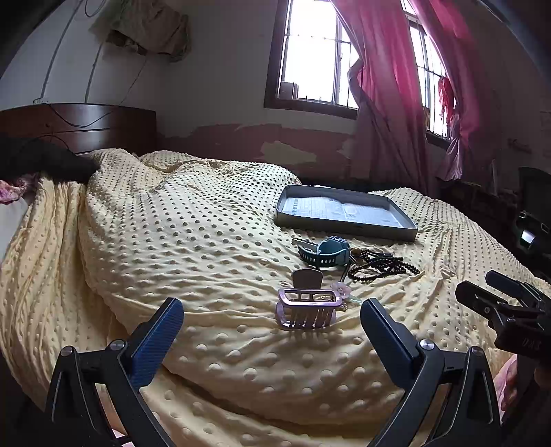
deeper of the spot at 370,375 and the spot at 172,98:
spot at 172,98
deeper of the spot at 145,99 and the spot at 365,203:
spot at 145,99
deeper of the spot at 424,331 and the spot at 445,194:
spot at 445,194
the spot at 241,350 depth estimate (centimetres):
16.4
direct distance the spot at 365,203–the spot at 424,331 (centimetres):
53.6
